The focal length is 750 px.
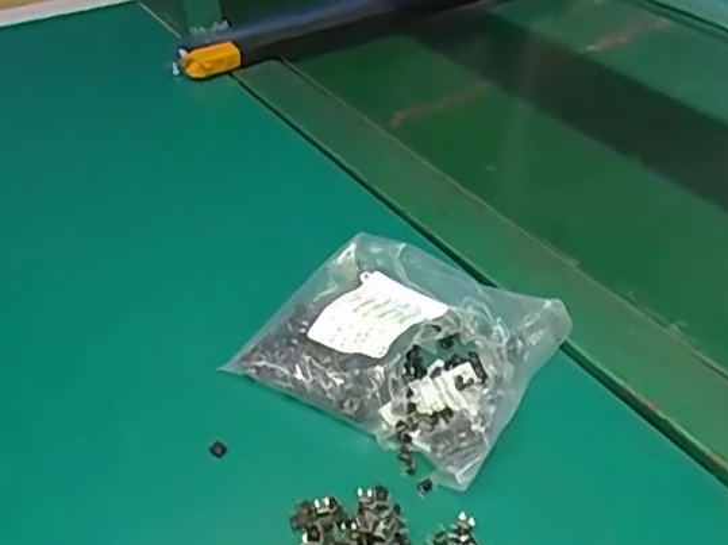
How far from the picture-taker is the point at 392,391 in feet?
1.238

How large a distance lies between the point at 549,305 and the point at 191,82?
17.16 inches

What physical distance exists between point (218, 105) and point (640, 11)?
452mm

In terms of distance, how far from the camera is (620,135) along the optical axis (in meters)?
0.625

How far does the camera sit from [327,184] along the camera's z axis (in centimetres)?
89.7

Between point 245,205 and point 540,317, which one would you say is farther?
point 245,205

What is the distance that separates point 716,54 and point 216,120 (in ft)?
1.636

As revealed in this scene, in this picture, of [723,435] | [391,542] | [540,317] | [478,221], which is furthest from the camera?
[478,221]

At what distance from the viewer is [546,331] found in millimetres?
415

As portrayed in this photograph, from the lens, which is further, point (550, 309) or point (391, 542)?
point (550, 309)

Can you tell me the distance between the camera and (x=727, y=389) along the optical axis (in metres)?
0.389

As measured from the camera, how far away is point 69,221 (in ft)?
3.571

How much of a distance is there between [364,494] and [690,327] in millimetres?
236

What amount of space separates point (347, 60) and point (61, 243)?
545 mm

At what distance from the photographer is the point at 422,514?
1.117ft

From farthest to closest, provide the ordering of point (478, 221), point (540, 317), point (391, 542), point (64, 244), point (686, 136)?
point (64, 244), point (686, 136), point (478, 221), point (540, 317), point (391, 542)

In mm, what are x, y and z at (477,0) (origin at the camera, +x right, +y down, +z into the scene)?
(127, -304, 839)

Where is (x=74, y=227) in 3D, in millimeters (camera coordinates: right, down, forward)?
(-421, -66, 1093)

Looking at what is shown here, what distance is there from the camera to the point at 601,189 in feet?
1.873

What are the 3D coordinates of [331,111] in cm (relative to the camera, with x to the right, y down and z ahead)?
(-2.9, -14.3, 66.4)

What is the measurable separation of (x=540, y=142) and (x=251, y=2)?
475 millimetres

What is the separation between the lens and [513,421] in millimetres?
372
